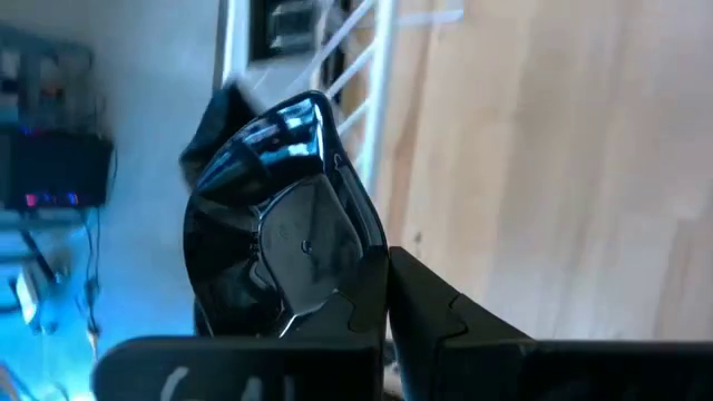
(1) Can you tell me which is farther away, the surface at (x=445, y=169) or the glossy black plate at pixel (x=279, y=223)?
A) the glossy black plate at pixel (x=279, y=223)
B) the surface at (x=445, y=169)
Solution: B
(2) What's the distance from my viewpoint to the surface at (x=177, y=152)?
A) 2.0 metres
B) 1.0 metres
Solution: A
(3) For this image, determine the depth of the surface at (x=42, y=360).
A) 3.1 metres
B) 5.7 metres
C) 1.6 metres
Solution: A
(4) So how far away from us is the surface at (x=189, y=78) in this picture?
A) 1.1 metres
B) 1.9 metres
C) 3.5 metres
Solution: B
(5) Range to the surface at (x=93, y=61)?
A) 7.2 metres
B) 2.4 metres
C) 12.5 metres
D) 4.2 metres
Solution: B
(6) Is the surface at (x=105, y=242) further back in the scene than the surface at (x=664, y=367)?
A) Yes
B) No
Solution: A
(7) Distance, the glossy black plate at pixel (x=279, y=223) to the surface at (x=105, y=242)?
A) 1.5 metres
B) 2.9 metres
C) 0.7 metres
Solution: B
